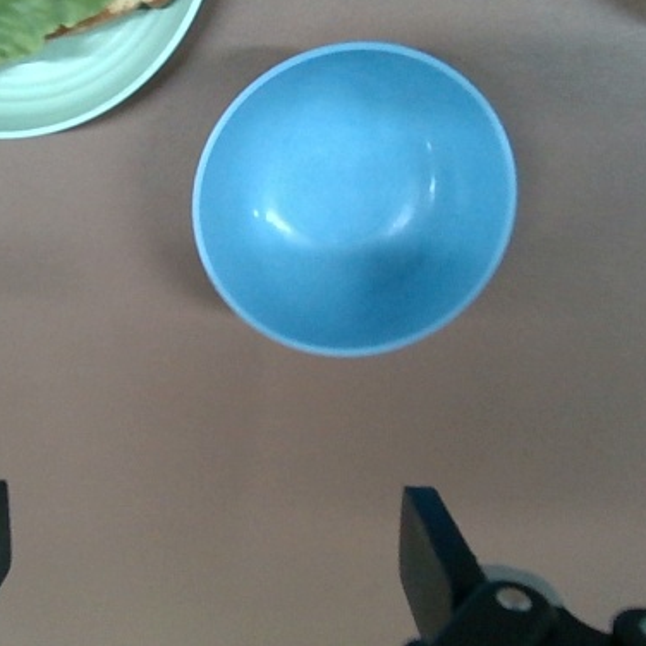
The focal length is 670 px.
To aim at the blue bowl at 354,193, where should the TCP go, across and up or down?
[A] right: 2.4 inches; up: 3.4 inches [B] left: 2.4 inches; up: 3.4 inches [C] left: 2.4 inches; down: 3.4 inches [D] right: 2.4 inches; down: 3.4 inches
A
Moving forward 10 inches along where it's aimed, does the hand stay short of the blue bowl at 354,193?
[A] No [B] Yes
A
